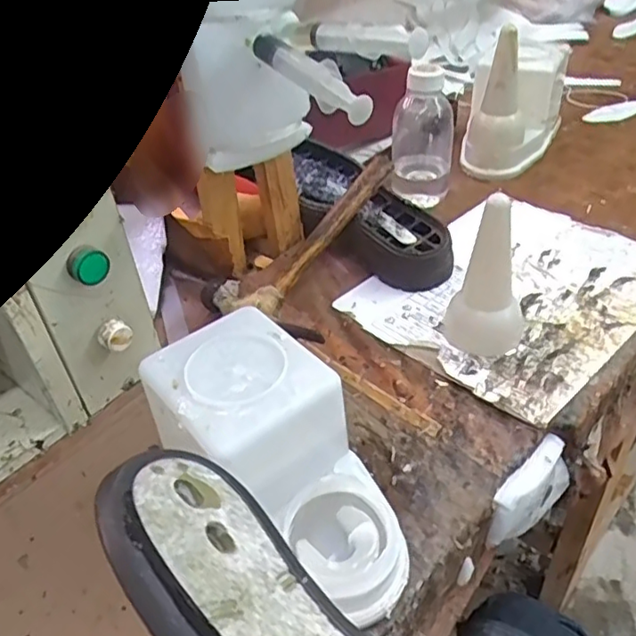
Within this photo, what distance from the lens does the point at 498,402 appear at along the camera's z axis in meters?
0.51

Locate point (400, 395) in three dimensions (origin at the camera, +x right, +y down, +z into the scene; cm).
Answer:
(7.1, 6.7, 53.4)

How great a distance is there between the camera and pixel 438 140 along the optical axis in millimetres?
742

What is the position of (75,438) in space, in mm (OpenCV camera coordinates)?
(-205, 102, 524)

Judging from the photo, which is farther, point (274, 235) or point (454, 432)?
point (274, 235)

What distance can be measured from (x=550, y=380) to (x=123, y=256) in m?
0.37

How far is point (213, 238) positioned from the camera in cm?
63.0

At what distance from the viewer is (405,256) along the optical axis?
2.023 ft

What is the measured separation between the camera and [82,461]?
0.51 m

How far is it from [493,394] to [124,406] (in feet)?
1.04

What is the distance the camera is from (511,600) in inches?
23.77

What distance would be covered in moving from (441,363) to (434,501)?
0.447 feet

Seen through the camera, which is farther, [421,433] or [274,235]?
[274,235]

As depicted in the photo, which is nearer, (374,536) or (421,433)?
(374,536)

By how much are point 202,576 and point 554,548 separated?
914mm

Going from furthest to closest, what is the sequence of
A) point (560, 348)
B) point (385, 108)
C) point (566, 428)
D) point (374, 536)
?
point (385, 108) > point (560, 348) > point (566, 428) > point (374, 536)

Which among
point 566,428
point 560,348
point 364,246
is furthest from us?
point 364,246

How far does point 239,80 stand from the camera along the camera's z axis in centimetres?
51.6

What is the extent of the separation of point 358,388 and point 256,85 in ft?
0.90

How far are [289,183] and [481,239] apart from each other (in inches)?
8.71

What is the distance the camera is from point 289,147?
1.950ft

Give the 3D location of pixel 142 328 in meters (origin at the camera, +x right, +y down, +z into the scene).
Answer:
(-0.155, 0.009, 0.551)

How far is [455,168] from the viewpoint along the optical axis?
83.4 cm
